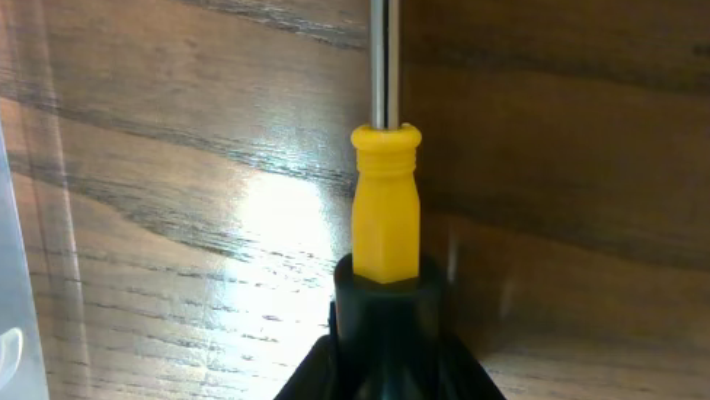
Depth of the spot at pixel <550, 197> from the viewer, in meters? Roughly 0.079 m.
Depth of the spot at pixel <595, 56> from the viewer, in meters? It's roughly 0.069 m from the lens.
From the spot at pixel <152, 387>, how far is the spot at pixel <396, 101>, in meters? approx 0.089 m
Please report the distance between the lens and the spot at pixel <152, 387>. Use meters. Estimated at 0.112 m.
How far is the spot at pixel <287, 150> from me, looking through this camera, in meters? About 0.084 m from the camera.
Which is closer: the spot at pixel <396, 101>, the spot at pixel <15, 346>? The spot at pixel <396, 101> is nearer.
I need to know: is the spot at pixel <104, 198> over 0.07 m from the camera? Yes
